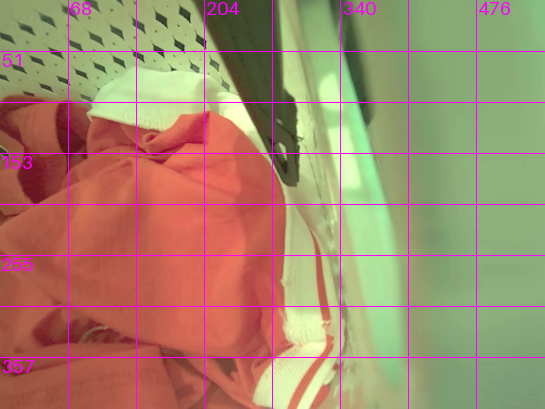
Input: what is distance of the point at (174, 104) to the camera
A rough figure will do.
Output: 19 centimetres
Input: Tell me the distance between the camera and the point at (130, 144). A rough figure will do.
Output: 19 centimetres
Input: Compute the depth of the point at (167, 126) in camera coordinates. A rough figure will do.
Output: 18 centimetres
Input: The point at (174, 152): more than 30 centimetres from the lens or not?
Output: nope
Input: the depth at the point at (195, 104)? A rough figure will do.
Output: 19 centimetres
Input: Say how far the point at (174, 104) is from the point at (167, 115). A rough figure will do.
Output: 1 centimetre
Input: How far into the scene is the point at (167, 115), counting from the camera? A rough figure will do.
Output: 18 centimetres
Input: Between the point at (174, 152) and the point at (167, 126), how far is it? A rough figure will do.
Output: 2 centimetres
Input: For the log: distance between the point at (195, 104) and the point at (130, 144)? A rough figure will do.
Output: 5 centimetres
